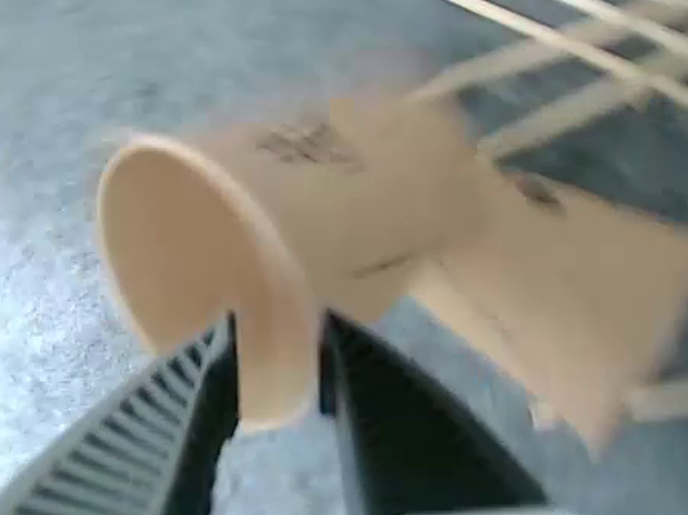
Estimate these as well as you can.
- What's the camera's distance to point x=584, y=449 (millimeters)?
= 249
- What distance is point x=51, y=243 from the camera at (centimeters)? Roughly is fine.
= 34
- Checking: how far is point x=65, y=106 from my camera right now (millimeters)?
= 344
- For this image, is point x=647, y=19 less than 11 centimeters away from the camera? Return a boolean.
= False
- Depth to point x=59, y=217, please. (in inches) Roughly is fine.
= 13
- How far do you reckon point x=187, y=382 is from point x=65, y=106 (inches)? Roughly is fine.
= 11
